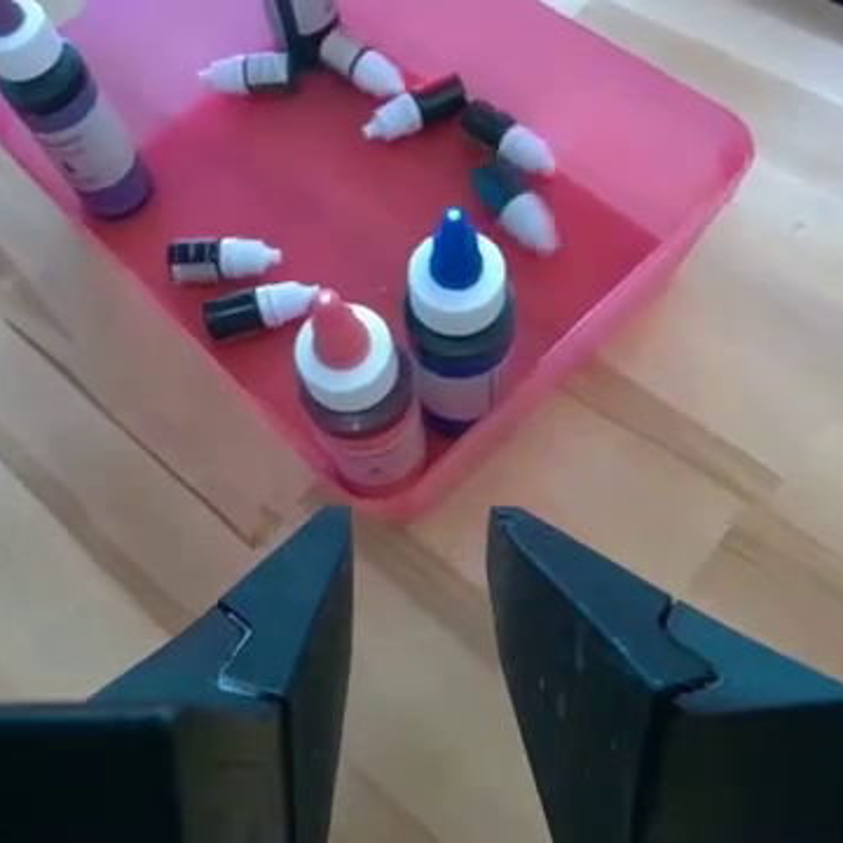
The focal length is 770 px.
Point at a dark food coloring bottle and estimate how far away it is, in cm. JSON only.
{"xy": [48, 85], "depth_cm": 29.2}
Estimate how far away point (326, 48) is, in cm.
36.9
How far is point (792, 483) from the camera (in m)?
0.275
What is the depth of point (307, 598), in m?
0.076
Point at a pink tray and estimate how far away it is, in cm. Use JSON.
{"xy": [265, 165], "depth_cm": 36.3}
